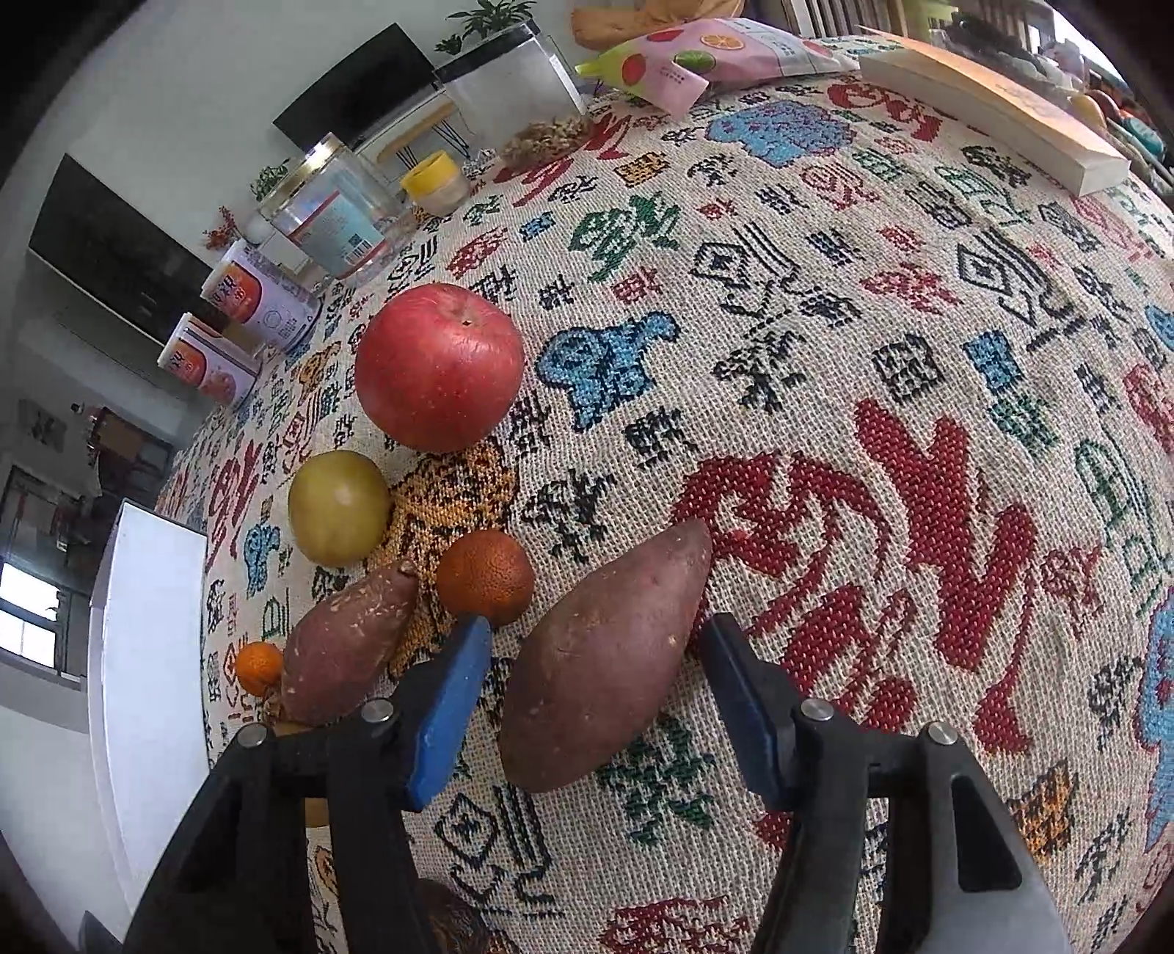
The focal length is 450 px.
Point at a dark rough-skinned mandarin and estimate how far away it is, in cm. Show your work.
Position in the image: (485, 580)
Endpoints: (438, 563), (534, 587)
Size in pixels = sqrt((534 - 438)^2 + (587 - 563)^2) = 99 px
Physical size: about 3.2 cm
Depth = focal length * physical size / size in pixels = 450 * 3.2 / 99 = 14.5 cm
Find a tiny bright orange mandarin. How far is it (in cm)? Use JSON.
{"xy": [259, 666], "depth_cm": 17.6}
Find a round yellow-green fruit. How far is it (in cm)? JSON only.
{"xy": [340, 507], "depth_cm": 16.5}
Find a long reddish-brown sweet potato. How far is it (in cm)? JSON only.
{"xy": [588, 705], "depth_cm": 9.5}
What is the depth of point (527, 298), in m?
0.208
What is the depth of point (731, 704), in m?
0.086
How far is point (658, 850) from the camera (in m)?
0.104
